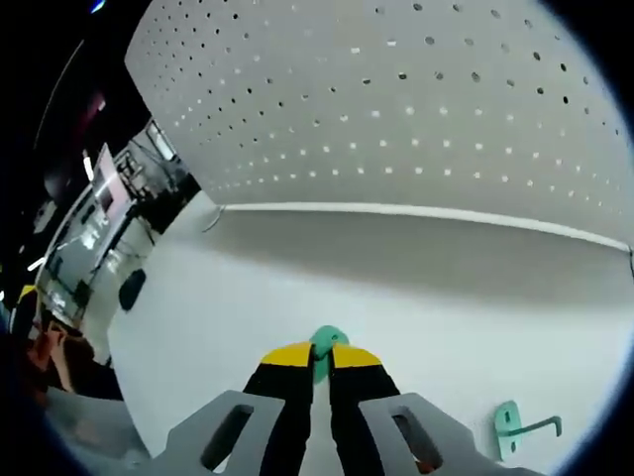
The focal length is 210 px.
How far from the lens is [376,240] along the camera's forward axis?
18.3 cm

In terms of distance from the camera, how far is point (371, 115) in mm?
130

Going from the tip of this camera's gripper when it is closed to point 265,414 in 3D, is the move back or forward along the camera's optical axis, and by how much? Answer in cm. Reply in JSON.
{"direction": "back", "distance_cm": 8.1}

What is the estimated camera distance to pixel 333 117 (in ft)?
0.471

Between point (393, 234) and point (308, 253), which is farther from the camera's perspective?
point (308, 253)

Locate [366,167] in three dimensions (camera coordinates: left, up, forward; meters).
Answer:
(-0.040, 0.068, 0.171)

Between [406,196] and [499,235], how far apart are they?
3.79 inches

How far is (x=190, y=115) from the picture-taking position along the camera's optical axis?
0.189 meters

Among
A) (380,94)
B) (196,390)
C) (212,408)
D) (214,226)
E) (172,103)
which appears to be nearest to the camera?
(212,408)

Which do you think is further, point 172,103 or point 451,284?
point 172,103

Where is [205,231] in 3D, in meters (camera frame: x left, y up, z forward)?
(0.201, 0.024, 0.327)

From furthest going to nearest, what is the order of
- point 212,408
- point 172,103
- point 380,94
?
point 172,103 > point 380,94 > point 212,408

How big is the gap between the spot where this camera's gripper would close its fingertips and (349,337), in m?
0.015

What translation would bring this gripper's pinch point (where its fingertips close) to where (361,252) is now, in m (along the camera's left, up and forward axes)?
(-0.024, 0.049, 0.054)

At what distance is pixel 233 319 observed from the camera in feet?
0.597

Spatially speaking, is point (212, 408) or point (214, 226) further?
point (214, 226)

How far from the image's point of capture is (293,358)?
0.281 feet

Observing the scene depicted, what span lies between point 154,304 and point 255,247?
215mm

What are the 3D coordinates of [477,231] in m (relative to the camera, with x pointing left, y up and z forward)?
(-0.138, 0.012, 0.146)

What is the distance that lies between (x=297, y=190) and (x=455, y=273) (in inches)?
7.16

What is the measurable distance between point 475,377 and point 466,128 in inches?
6.43

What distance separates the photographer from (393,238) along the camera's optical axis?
0.178 m

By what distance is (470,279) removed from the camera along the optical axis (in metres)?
0.126

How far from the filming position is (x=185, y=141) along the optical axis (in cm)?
23.5

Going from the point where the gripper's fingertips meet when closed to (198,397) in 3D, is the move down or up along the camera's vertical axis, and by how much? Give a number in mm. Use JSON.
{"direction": "down", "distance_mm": 87}

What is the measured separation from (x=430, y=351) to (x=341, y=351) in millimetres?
62

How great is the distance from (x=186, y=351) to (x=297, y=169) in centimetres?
23.2
